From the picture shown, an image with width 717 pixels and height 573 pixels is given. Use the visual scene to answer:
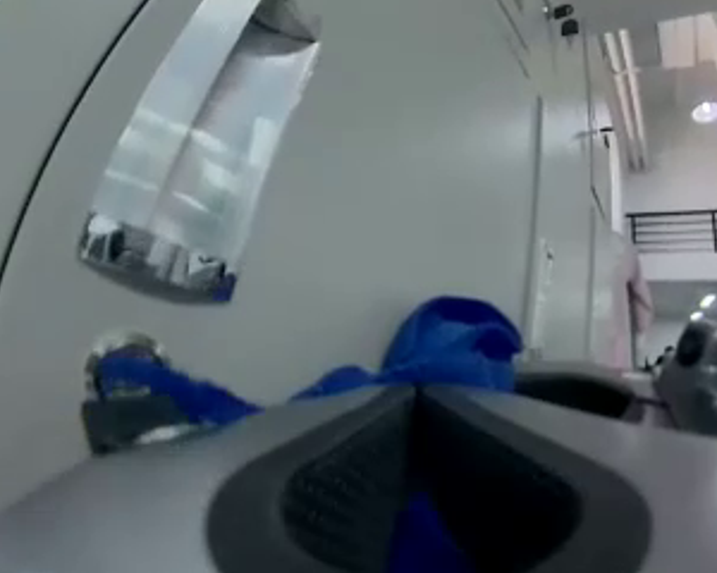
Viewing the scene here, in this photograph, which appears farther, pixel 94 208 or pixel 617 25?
pixel 617 25

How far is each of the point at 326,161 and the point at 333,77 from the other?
0.033m

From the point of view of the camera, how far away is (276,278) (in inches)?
4.55

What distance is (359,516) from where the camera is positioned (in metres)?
0.090

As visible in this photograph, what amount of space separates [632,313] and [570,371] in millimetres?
1496

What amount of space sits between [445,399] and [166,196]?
0.310ft

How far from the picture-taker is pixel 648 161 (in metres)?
4.823

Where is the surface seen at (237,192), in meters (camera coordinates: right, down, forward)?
(-0.036, -0.027, 0.102)

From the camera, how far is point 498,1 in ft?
0.742

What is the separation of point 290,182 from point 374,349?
0.249 feet

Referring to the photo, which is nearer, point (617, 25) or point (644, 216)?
point (617, 25)

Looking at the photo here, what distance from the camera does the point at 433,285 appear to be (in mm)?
179

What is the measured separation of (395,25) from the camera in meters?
0.142

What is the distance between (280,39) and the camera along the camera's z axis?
10.3 centimetres

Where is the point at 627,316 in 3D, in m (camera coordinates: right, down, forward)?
(1.066, 0.166, 1.241)

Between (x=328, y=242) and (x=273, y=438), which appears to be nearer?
(x=273, y=438)

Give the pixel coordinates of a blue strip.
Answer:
[421, 550]

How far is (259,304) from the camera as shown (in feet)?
0.368
